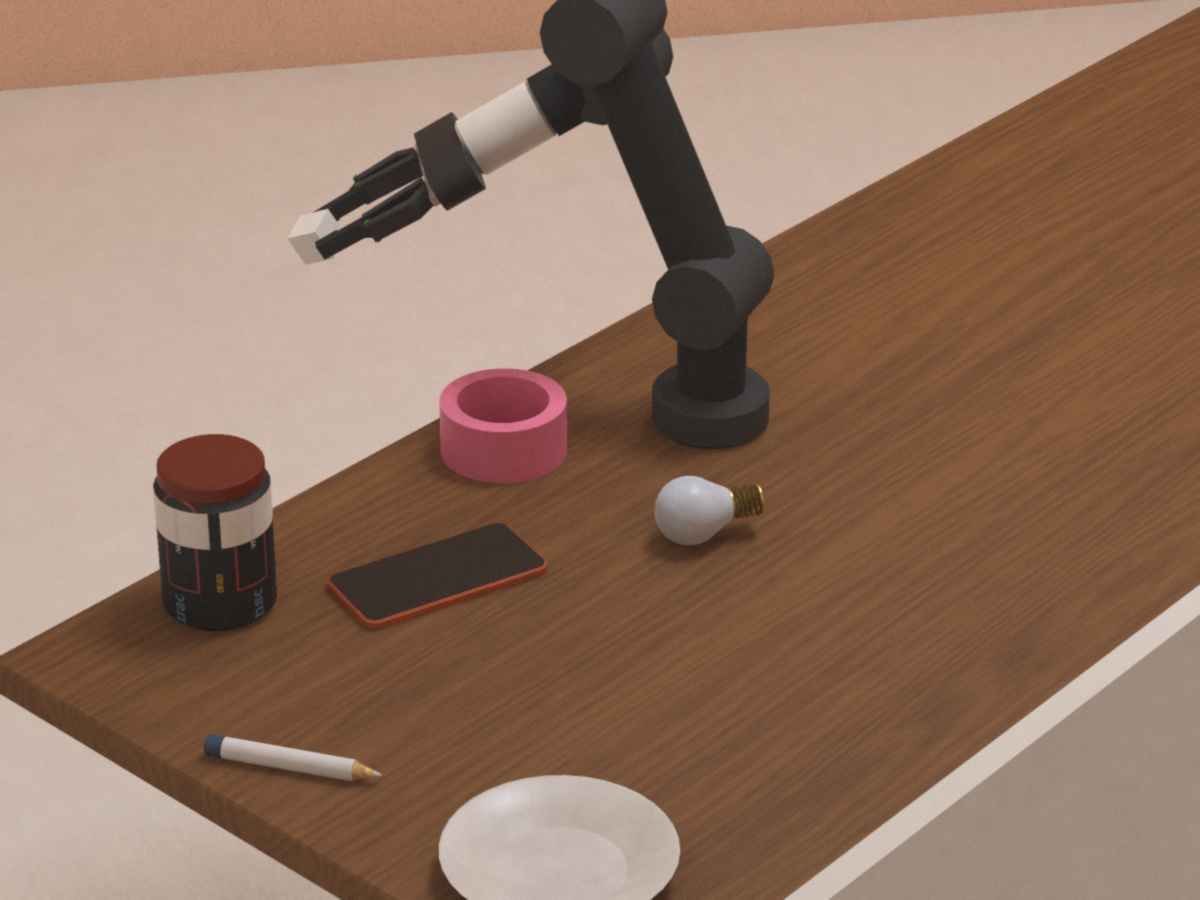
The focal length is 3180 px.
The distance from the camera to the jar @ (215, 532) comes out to 233 cm.
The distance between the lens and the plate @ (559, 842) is 216 cm.
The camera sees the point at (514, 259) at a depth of 430 cm.
